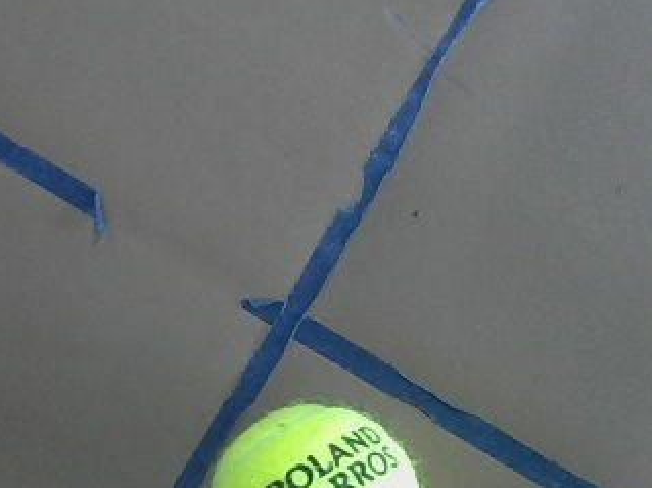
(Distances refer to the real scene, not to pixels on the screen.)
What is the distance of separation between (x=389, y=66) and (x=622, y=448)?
0.164 meters

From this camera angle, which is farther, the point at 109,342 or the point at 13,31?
the point at 13,31

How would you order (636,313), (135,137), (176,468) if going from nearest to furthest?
(636,313), (176,468), (135,137)

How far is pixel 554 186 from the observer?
0.340 metres

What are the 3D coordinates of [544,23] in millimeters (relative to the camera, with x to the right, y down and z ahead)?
(81, -81, 350)

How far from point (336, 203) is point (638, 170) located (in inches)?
4.35

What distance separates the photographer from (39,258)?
0.375m

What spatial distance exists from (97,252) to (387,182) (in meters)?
0.115

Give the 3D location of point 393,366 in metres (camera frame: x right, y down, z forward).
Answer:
(0.025, 0.045, 0.342)

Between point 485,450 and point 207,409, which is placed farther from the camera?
point 207,409

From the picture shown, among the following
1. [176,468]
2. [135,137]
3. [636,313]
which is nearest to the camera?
[636,313]

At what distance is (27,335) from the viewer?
14.60 inches

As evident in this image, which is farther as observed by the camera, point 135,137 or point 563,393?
point 135,137

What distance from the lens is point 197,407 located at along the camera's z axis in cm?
35.4

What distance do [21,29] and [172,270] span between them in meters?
0.117

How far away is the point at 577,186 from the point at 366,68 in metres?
0.091

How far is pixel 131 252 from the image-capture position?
14.48 inches

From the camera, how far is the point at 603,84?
0.343m

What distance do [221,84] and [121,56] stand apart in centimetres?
4.3

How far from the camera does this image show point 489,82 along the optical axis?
1.151 feet

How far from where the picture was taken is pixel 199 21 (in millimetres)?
377

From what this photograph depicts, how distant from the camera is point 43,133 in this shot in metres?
0.382

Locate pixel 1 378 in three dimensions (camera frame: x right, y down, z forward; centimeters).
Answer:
(-12.5, 5.2, 37.1)
